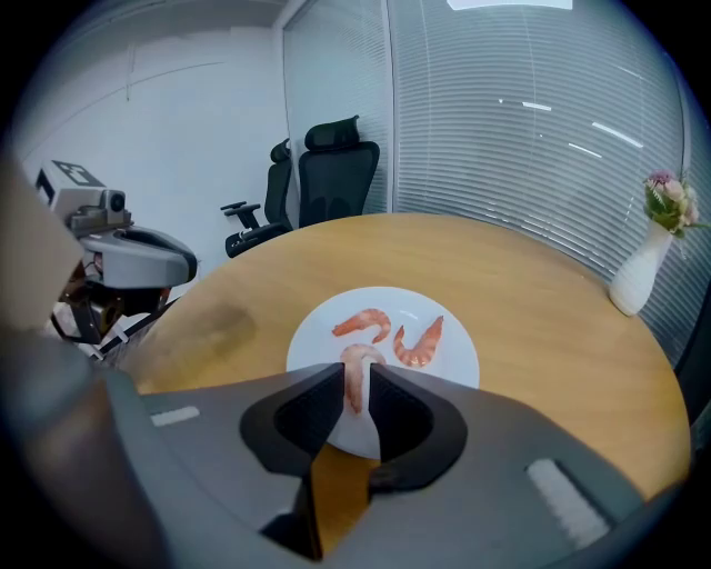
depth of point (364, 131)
0.655 metres

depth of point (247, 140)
1.023 metres

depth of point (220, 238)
1.304 metres

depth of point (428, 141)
0.507 metres

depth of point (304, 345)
0.133 metres

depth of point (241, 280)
0.229 metres

